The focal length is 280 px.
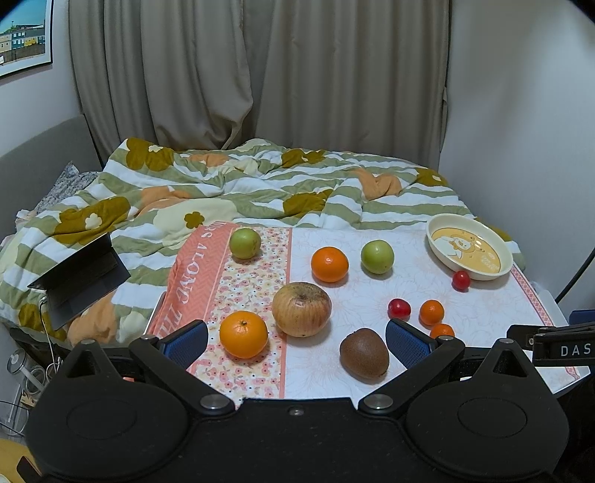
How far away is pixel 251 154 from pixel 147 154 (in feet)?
1.673

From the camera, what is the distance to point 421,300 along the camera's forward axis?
40.1 centimetres

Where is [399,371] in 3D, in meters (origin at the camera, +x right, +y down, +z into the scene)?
(0.128, 0.139, 0.309)

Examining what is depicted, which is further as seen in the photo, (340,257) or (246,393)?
(340,257)

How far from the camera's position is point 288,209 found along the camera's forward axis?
0.925 meters

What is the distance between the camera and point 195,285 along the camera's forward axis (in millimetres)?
414

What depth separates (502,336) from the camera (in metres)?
0.337

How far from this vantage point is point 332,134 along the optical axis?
149.1cm

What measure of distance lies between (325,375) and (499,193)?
1141 millimetres

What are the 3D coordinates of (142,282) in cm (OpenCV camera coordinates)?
(-42.0, 6.4, 67.3)

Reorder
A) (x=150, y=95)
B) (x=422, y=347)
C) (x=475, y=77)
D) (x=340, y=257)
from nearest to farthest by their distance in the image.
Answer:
(x=422, y=347), (x=340, y=257), (x=475, y=77), (x=150, y=95)

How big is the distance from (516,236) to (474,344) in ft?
2.807

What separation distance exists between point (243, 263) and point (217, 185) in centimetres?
70.2

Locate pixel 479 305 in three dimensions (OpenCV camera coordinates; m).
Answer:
(0.304, 0.078, 0.389)

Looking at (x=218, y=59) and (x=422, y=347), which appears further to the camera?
(x=218, y=59)

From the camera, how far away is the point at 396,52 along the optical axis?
114.1 cm

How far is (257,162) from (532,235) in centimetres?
121.2

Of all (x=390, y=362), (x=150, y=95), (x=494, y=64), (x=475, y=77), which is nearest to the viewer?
(x=390, y=362)

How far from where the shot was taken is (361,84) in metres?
1.282

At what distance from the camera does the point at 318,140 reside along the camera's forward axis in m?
1.528

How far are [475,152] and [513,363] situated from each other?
4.558ft

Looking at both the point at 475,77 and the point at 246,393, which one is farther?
the point at 475,77

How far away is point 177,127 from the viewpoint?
1.293 metres
